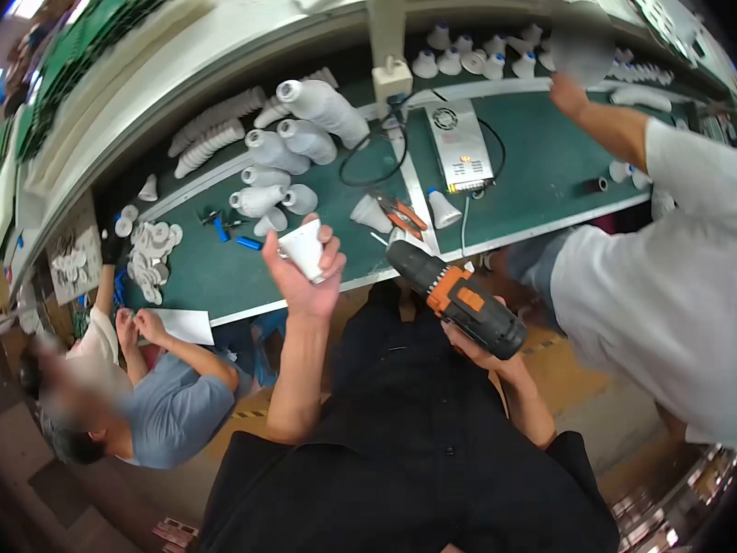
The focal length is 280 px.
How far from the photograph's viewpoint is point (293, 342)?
0.375m

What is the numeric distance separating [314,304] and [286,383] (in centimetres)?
12.8

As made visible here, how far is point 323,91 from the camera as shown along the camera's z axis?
350mm

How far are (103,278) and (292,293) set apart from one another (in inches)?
33.89

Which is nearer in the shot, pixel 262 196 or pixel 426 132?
pixel 262 196

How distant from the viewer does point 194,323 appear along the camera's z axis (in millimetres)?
741

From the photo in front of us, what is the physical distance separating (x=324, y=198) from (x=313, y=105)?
0.336 metres

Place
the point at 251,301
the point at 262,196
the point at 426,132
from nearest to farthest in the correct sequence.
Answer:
the point at 262,196, the point at 426,132, the point at 251,301

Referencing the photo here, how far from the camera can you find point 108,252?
65.8 cm

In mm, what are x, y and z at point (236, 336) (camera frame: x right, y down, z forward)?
(-485, 222, 953)

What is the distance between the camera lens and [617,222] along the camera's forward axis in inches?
32.87

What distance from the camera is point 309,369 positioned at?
0.383 metres

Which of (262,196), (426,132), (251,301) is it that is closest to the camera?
(262,196)

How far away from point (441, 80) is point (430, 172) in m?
0.283

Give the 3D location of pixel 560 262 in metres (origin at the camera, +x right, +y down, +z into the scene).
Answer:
(0.492, -0.036, 0.604)

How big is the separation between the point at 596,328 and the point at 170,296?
3.870 ft

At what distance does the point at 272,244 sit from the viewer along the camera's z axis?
0.339 metres

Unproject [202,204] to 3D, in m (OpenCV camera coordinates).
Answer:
(-0.476, -0.208, 0.695)

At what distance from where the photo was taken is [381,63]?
35.6cm

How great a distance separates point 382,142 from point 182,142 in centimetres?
57.8

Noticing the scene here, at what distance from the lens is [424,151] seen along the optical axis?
62.9 cm
